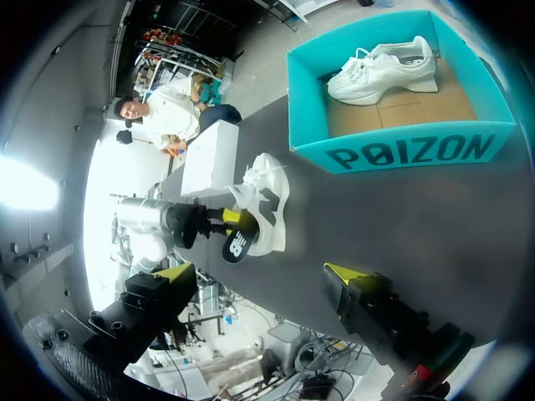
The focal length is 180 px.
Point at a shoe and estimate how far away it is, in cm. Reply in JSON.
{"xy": [262, 194], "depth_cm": 44.9}
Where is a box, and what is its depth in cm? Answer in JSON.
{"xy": [211, 156], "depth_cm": 64.9}
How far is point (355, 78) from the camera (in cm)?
25.9
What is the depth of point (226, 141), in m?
0.66
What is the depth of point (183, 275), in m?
0.10
